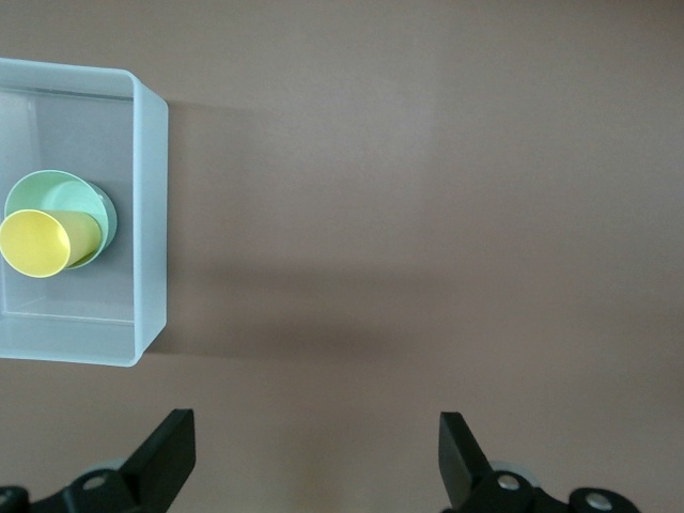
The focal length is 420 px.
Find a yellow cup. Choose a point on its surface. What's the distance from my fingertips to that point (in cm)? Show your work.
Where the fingertips would meet: pixel (319, 417), depth ≈ 16.4 cm
Yellow cup: pixel (41, 241), depth ≈ 48.1 cm
Ahead = object depth - fingertip depth = 48.1 - 16.4 = 31.7 cm
Right of the fingertips ≈ -34.6 cm
Down from the fingertips ≈ -8.6 cm
Total distance = √(ahead² + right² + down²) = √(31.7² + (-34.6)² + (-8.6)²) = 47.7 cm
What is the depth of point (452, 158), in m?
0.53
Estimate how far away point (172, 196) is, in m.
0.54
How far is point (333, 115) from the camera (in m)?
0.52
